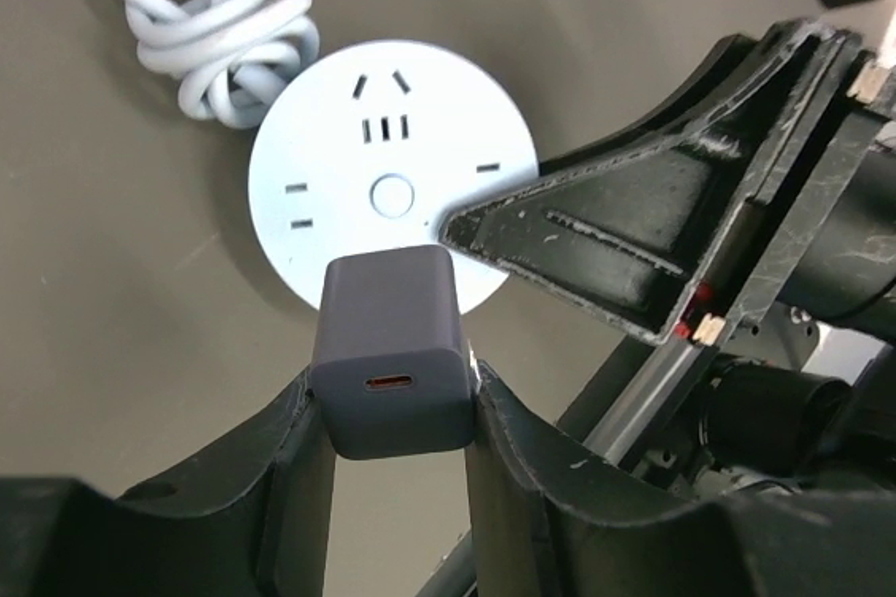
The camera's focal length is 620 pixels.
closer to camera (the grey plug vs the round white socket): the grey plug
the grey plug grasp width: 2.8 centimetres
the grey plug length: 4.2 centimetres
distance from the grey plug located at x=388, y=323 to the round white socket located at x=385, y=154: 11.2 centimetres
